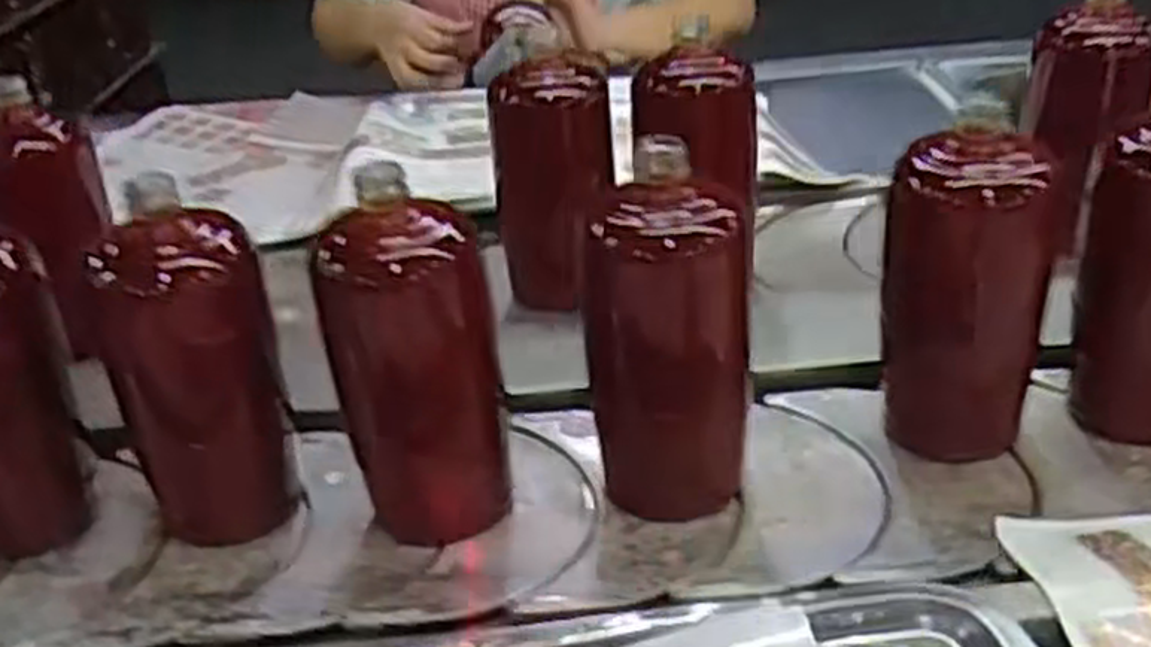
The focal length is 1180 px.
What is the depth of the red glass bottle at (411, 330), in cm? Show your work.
Edges: (372, 160), (450, 544)
Actual size ≈ 19.4 cm
Size in the image = √((450 − 372)² + (544 − 160)²) = 392 px
Distance = focal length × actual size / size in the image = 1180 × 19.4 / 392 = 58.4 cm
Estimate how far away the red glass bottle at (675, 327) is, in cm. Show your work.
Edges: (665, 135), (665, 521)
Actual size ≈ 19.4 cm
Size in the image = 521 − 135 = 386 px
Distance = focal length × actual size / size in the image = 1180 × 19.4 / 386 = 59.3 cm
